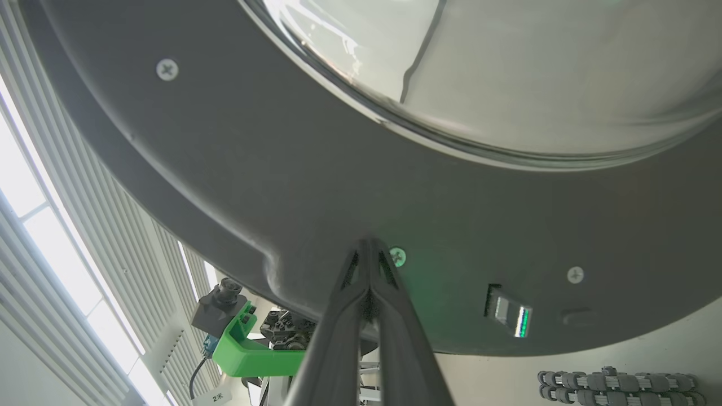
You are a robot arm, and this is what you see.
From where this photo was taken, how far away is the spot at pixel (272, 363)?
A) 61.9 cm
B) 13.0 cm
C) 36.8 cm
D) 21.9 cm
D)

